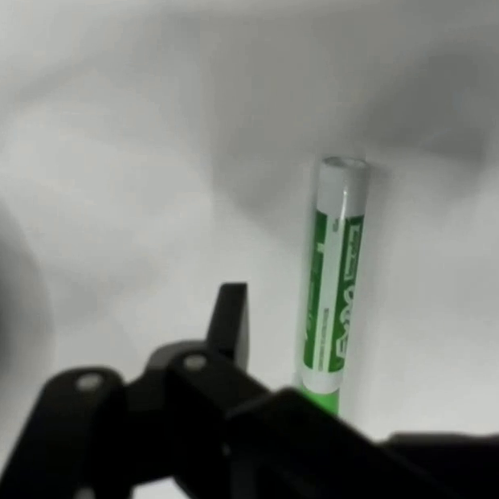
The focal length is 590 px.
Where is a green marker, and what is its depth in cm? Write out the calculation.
Location: (334, 254)
Endpoints: (309, 282), (354, 287)
Apparent size = sqrt((354 - 309)^2 + (287 - 282)^2) = 45 px
Real size ≈ 1.7 cm
Distance from the camera = focal length * real size / apparent size = 590 * 1.7 / 45 = 22.3 cm
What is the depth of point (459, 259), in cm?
23.2
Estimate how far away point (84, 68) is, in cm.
20.7
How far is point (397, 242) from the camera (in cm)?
23.0
